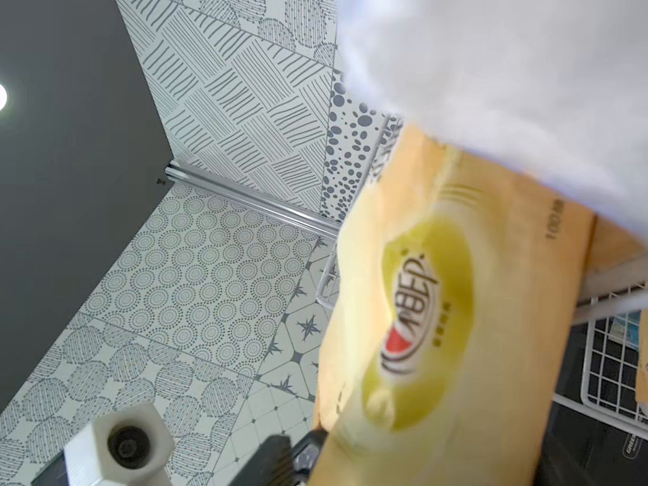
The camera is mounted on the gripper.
From the viewpoint of this photo, the surface at (13, 256) is 670 mm away.
From the viewpoint of this photo, the surface at (496, 212) is 71 mm away.
From the viewpoint of this photo, the surface at (119, 179) is 805 mm away.
From the viewpoint of this photo, the surface at (233, 219) is 923 mm away.
From the viewpoint of this photo, the surface at (266, 394) is 767 mm away.
From the viewpoint of this photo, the surface at (325, 157) is 730 mm away.
The z-distance from the camera to the surface at (118, 104) is 737 mm.
Straight-line distance, the surface at (496, 212) to the surface at (325, 157): 675 mm.
